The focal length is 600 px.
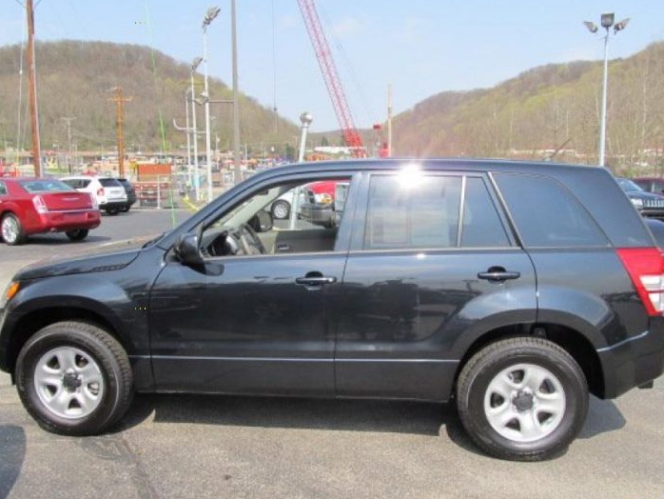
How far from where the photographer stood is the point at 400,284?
11.6 ft

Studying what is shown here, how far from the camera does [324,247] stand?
405 cm

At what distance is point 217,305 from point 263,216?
1.44 metres

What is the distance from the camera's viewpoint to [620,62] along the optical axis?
3055 inches

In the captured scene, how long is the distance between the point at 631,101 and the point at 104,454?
49962mm

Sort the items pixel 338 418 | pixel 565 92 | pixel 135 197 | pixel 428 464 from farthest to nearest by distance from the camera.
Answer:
pixel 565 92 → pixel 135 197 → pixel 338 418 → pixel 428 464

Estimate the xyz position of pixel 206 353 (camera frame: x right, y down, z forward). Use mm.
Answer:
(-773, 644, 3698)

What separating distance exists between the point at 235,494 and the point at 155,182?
112 ft

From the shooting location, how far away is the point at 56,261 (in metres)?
3.98

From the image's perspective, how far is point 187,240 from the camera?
142 inches

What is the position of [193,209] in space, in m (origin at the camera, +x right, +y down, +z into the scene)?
(-6.14, -1.79, 26.64)

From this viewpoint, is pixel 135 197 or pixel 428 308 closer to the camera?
pixel 428 308

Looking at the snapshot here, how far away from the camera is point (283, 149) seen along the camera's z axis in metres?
64.1

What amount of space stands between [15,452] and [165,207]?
92.2ft

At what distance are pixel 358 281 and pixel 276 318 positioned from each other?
0.54 m

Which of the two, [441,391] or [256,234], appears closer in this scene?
[441,391]

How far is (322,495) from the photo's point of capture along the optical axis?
3145 millimetres

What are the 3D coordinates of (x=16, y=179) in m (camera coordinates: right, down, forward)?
(-7.36, -1.63, 14.00)

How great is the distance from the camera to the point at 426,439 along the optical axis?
12.6 ft

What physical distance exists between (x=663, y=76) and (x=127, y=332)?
153 feet

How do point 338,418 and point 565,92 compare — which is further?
point 565,92

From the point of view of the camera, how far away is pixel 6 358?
395 centimetres

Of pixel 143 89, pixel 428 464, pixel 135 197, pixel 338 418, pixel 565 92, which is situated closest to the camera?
pixel 428 464
